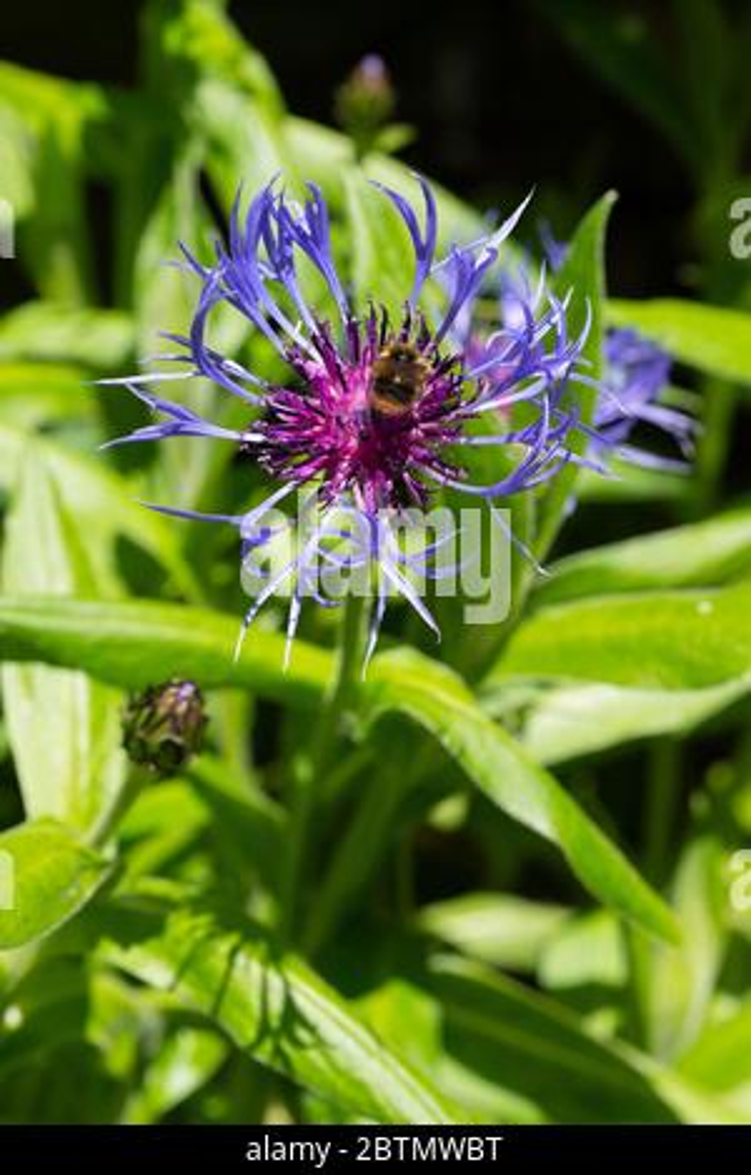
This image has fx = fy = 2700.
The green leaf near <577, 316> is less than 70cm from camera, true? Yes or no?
Yes.
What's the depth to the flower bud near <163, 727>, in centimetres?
About 35.3cm.
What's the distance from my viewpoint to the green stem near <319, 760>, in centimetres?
38.0cm from the camera.
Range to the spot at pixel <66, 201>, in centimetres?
50.0cm from the camera.
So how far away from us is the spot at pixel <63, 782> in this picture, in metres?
The depth is 0.388m.
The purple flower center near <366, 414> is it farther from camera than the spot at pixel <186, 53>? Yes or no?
No.
